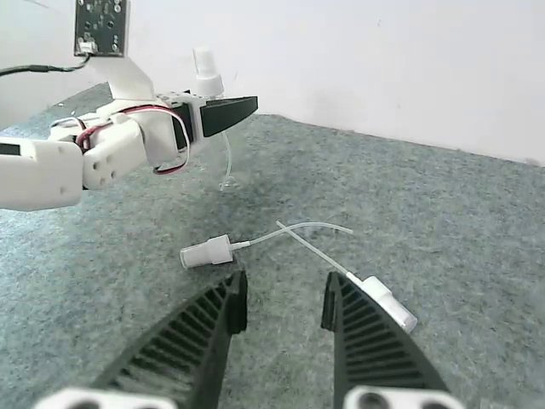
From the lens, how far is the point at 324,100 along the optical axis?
0.44 metres

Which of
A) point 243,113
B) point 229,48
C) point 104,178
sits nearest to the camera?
point 104,178

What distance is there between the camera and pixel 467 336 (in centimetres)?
24.0

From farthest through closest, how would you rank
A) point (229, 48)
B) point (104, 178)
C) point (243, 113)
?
point (229, 48) → point (243, 113) → point (104, 178)

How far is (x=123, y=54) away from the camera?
25.2cm

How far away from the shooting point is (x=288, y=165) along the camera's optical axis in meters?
0.40

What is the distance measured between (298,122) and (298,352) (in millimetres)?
289

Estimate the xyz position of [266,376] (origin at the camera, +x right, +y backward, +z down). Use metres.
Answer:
(-0.001, -0.240, 0.107)

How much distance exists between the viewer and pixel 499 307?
0.821 feet

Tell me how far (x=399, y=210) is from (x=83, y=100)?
0.49m

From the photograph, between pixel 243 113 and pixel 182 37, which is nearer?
pixel 243 113

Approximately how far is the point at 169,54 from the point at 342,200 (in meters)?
0.33

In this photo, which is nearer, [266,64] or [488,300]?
[488,300]

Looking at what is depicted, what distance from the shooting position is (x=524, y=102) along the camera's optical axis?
337mm

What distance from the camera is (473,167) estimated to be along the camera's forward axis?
1.167 ft

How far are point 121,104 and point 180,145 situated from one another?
0.05 m

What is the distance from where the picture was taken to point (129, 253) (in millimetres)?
335

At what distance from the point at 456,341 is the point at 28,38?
773 mm

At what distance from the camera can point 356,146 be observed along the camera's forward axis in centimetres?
40.7

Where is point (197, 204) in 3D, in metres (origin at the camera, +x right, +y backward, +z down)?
(-0.068, -0.368, 0.001)

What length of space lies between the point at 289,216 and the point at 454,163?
166 millimetres

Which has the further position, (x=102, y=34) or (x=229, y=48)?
(x=229, y=48)

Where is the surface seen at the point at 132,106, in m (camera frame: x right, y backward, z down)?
(-0.096, -0.273, -0.069)
